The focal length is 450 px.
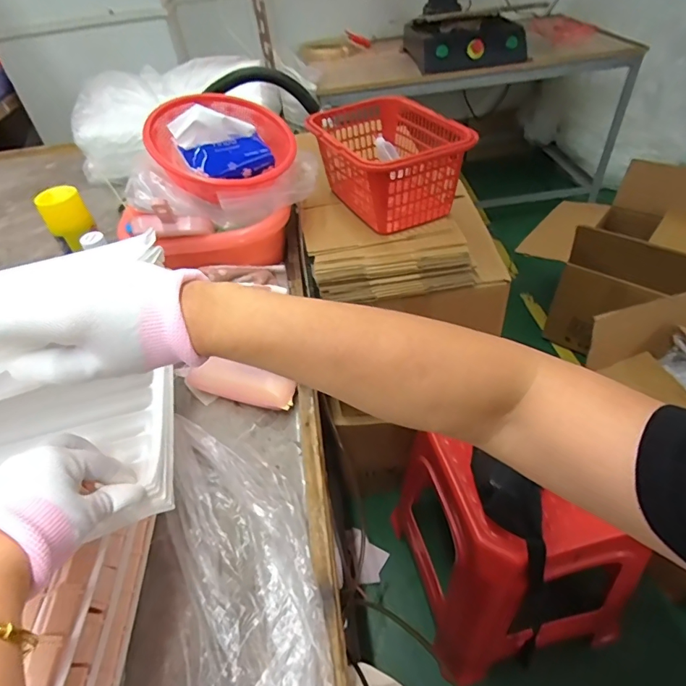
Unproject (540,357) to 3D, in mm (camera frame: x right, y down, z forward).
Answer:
(133, 9, 304)

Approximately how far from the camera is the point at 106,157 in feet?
3.76

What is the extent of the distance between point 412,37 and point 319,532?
1.90 m

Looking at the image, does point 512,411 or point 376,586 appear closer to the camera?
point 512,411

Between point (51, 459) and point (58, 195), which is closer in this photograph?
point (51, 459)

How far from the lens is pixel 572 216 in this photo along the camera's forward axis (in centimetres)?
139.6

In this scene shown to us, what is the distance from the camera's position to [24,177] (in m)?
1.31

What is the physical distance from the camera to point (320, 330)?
0.936ft

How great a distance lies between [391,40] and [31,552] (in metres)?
2.20

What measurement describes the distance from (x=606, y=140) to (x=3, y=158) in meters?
2.21

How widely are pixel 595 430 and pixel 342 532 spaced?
0.96 meters

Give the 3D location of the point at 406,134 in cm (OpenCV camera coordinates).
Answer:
(12.2, -40.0, 86.5)

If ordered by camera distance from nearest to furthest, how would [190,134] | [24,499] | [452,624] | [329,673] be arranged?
[24,499] < [329,673] < [190,134] < [452,624]

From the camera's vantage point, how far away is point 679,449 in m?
0.22

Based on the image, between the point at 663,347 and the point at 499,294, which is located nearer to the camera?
the point at 499,294

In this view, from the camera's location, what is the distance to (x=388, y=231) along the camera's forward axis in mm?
753

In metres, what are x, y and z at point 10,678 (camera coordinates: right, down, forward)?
(-0.144, 0.146, 0.196)

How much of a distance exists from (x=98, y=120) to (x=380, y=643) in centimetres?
139.4

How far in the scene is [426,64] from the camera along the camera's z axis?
1647 mm

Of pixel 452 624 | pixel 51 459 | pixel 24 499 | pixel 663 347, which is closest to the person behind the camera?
pixel 24 499

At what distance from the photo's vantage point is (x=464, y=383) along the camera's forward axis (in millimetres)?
290

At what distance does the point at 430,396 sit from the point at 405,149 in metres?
0.71

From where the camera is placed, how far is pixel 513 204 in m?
1.95
